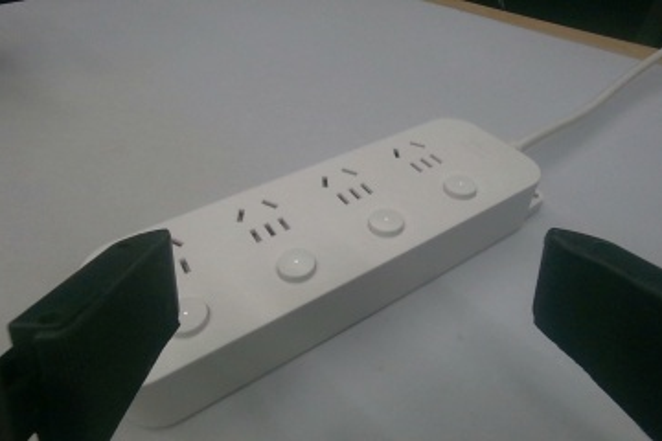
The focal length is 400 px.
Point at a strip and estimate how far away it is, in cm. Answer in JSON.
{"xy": [337, 241], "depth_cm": 15.8}
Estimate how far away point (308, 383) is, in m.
0.148
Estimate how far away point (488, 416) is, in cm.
13.8
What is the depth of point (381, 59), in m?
0.357
